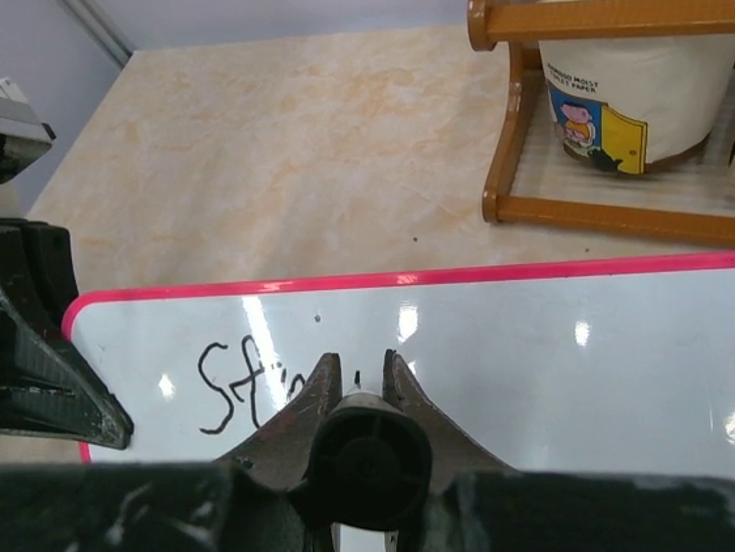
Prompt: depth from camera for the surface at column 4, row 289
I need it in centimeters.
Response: ~24.4 cm

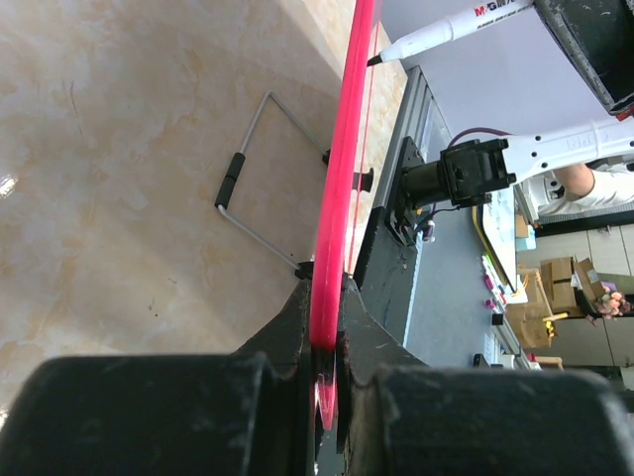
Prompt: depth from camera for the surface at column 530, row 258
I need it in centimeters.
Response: ~384.1 cm

